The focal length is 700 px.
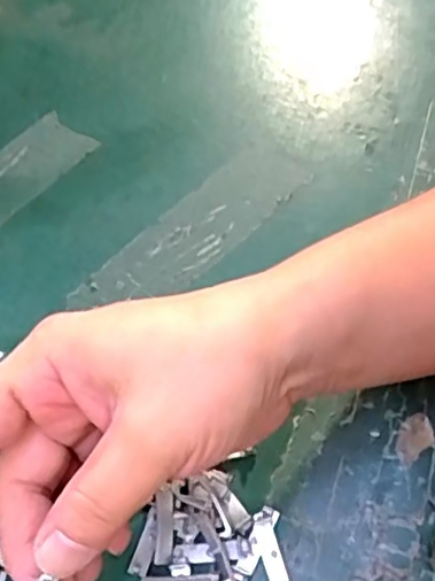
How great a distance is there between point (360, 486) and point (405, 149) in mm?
186

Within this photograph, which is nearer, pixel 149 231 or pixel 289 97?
pixel 149 231

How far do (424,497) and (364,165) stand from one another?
179 millimetres

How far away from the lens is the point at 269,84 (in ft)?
1.339

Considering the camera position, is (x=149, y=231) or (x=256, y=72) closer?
(x=149, y=231)

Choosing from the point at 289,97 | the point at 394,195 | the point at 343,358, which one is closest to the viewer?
the point at 343,358

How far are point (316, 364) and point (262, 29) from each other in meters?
0.275

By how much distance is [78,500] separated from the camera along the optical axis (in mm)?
209

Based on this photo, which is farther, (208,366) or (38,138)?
(38,138)

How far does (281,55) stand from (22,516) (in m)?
0.303

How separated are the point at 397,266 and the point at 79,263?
0.569 feet

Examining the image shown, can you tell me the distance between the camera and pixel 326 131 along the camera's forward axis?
0.388 m

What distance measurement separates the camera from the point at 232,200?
1.190 feet

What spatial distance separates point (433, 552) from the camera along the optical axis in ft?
0.832

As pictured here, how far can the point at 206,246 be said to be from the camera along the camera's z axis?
35.0 cm

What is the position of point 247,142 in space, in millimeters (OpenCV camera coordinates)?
(17, -80, 383)

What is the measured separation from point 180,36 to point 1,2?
0.427 feet

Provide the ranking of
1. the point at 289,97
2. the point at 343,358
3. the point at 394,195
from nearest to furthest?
the point at 343,358, the point at 394,195, the point at 289,97

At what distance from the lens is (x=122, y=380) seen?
0.686 ft

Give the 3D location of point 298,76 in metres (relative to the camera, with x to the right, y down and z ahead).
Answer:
(0.048, -0.125, 0.408)

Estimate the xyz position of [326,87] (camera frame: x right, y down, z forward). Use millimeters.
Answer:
(63, -117, 403)

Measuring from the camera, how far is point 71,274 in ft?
1.146

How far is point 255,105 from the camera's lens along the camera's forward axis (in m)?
0.398
